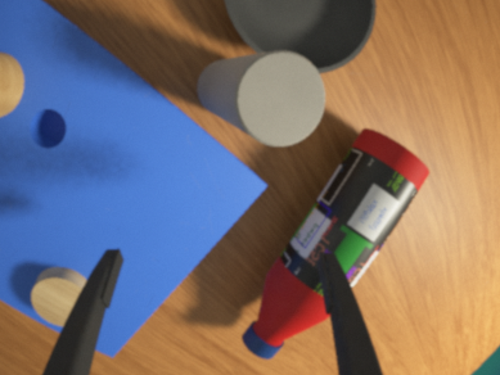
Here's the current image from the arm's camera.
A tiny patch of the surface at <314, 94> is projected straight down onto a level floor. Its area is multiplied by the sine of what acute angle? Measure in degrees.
Around 90 degrees
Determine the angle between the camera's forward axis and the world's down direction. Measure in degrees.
Around 27 degrees
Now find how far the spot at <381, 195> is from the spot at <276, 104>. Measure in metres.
Around 0.105 m
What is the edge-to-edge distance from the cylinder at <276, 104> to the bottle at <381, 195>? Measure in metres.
Around 0.068 m
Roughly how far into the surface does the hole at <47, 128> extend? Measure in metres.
Around 0.018 m
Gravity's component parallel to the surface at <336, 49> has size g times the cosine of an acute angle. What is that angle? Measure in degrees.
Around 38 degrees
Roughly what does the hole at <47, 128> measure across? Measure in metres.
Around 0.019 m
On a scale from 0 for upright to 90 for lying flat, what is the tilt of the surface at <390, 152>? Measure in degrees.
Around 40 degrees
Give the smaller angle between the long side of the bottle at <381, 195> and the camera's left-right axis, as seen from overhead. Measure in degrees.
Around 56 degrees
